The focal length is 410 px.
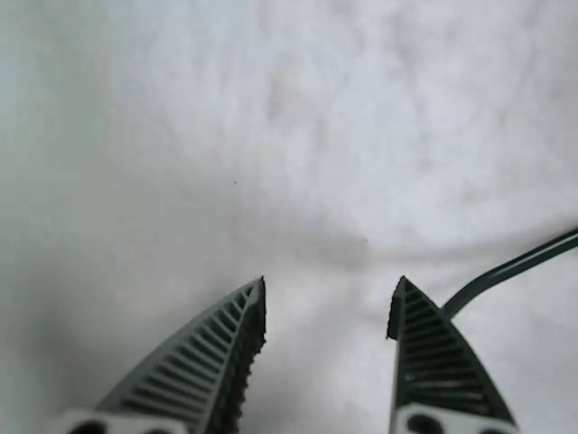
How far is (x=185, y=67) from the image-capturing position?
13.5cm

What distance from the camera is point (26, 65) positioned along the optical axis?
14.3 centimetres

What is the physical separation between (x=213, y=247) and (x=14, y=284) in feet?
0.272

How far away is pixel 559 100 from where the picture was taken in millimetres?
121

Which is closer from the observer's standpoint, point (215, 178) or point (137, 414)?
point (137, 414)

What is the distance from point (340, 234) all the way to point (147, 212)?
0.226ft

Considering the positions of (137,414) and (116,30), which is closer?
(137,414)

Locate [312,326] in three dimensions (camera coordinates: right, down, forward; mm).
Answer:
(8, 38, 145)

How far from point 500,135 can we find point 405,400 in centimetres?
8.6

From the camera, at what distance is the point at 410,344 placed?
9.6 centimetres

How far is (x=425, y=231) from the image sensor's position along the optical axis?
13.3 cm

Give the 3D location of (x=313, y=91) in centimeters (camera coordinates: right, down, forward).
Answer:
(0.8, -4.1, 13.0)

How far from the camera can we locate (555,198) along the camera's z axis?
12.6 cm

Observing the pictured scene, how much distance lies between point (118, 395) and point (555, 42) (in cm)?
14.6

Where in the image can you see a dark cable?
[516, 270]

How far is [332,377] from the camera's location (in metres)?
0.147

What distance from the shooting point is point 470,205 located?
0.130 m

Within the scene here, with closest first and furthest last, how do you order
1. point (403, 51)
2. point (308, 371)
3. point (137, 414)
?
point (137, 414), point (403, 51), point (308, 371)
